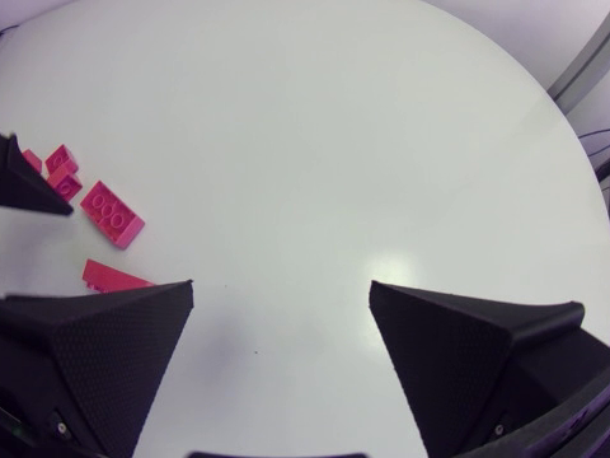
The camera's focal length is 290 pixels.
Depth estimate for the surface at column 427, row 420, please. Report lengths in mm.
69 millimetres.
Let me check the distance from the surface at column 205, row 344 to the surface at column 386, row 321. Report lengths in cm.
16 centimetres.
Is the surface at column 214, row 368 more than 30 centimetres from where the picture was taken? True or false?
False.
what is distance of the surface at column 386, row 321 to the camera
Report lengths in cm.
10 centimetres.
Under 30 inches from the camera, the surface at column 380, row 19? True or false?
True.
